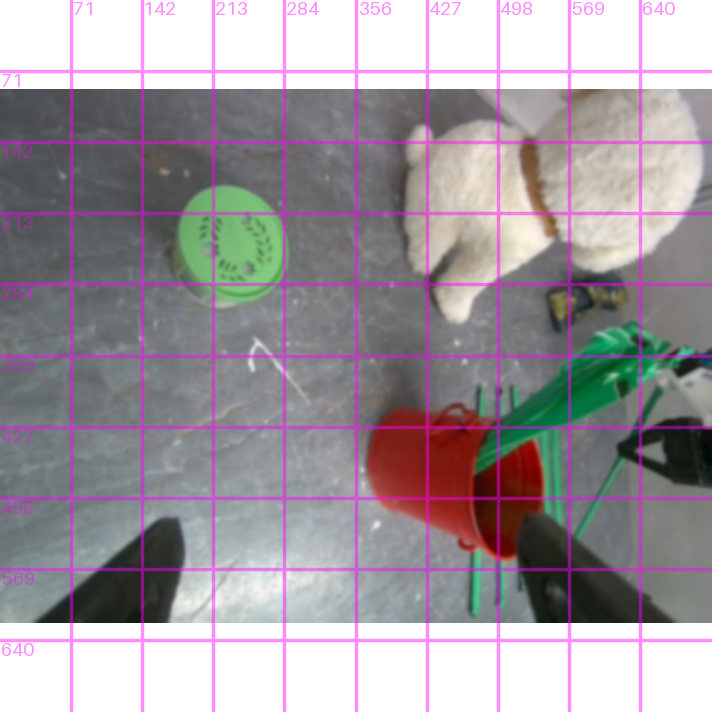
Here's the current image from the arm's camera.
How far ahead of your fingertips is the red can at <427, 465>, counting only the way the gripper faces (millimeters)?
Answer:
136
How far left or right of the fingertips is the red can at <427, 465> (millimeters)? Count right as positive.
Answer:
57
